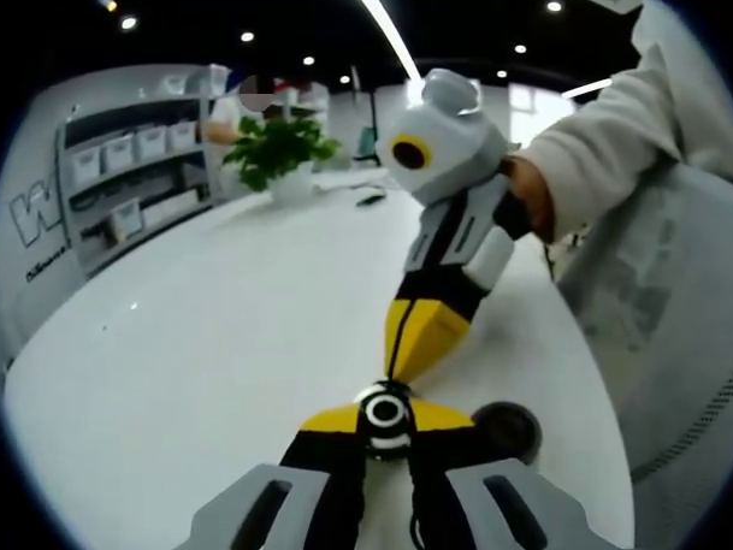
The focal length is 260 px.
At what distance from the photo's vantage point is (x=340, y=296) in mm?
254

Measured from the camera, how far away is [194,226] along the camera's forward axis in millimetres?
751

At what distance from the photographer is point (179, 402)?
138 millimetres

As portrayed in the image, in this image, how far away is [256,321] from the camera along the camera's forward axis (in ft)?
0.740

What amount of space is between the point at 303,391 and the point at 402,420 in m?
0.073

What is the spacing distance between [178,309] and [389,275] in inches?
10.55

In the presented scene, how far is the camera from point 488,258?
118 mm

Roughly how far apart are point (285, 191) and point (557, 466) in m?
0.822

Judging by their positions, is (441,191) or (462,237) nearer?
(462,237)

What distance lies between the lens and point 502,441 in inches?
3.48

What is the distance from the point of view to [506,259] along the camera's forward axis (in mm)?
122

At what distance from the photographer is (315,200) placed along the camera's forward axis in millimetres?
758

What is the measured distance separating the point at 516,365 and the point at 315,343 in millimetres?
153

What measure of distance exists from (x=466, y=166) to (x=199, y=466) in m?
0.243

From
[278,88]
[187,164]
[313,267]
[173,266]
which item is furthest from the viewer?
[278,88]

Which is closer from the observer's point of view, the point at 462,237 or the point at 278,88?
the point at 462,237

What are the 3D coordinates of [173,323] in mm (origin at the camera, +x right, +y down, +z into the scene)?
(-226, 52, 233)

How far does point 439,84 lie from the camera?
119 millimetres

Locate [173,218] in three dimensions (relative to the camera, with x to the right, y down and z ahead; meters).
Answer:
(-1.689, -0.513, 1.737)

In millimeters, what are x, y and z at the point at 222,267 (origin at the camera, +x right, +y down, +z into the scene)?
(-229, -14, 360)

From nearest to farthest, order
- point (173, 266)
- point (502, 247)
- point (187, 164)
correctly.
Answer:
point (502, 247) < point (173, 266) < point (187, 164)

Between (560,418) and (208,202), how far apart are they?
8.487ft

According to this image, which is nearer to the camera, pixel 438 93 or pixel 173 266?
pixel 438 93
